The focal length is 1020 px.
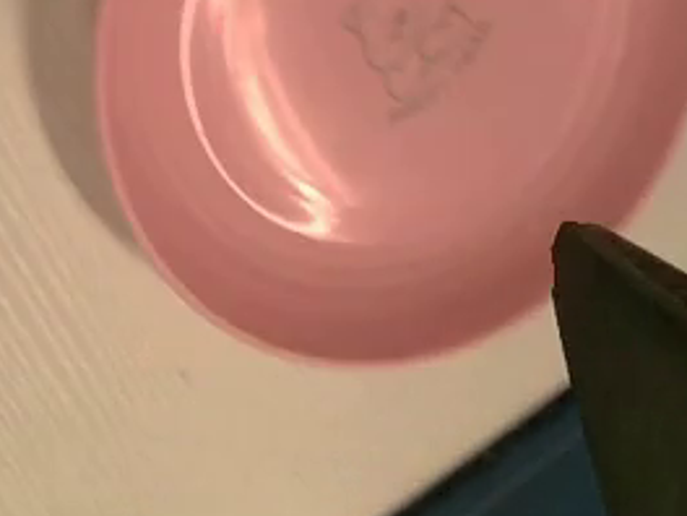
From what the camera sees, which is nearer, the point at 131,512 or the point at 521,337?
the point at 131,512

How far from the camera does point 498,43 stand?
313 millimetres

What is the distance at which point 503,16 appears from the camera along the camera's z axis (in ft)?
1.017

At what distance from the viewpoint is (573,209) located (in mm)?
341

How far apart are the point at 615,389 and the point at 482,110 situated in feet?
0.662

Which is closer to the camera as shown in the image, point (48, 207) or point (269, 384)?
point (48, 207)

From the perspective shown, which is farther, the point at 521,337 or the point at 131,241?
the point at 521,337

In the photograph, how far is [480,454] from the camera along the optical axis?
1.256 feet

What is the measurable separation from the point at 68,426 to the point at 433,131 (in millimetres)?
139

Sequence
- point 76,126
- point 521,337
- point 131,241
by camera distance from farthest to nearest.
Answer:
1. point 521,337
2. point 131,241
3. point 76,126

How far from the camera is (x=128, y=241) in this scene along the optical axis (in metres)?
0.283

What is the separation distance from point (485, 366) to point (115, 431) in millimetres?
132

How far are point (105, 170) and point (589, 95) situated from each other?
0.518ft

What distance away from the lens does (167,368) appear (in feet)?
1.005

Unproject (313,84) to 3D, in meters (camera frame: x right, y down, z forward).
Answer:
(-0.009, -0.050, 0.289)

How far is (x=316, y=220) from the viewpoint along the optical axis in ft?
1.008

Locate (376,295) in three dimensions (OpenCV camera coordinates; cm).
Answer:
(1.0, 1.1, 32.5)

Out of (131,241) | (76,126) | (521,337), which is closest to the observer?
(76,126)

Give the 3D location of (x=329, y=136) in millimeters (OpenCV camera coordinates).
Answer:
(-4, -36, 298)

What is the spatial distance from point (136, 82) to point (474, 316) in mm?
135

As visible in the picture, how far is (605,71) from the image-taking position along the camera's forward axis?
1.076 feet

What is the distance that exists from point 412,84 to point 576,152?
0.065 meters

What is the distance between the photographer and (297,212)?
0.304 meters
